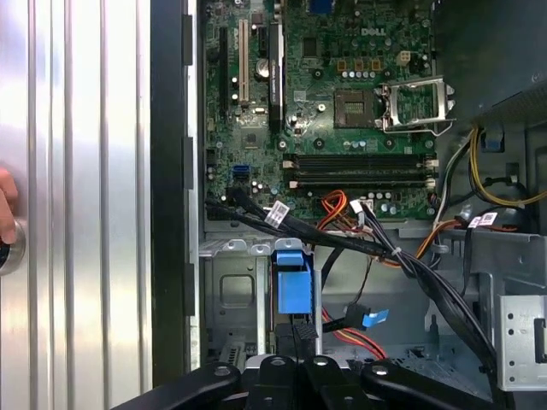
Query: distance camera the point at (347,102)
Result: Looks like 36.1 centimetres.
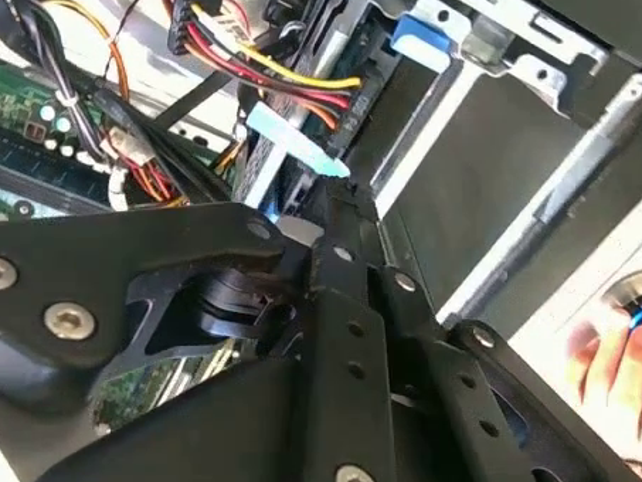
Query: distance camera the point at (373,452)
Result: Looks like 6.9 centimetres.
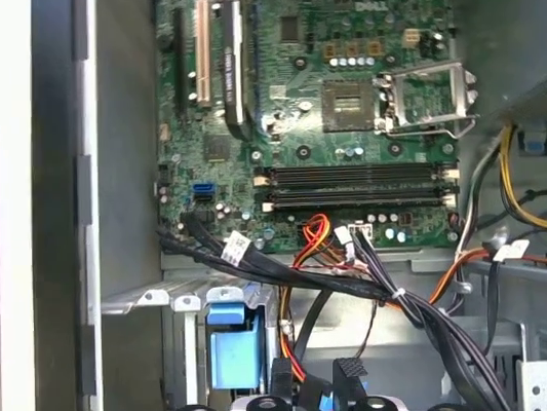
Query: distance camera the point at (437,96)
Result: Looks like 33.2 centimetres.
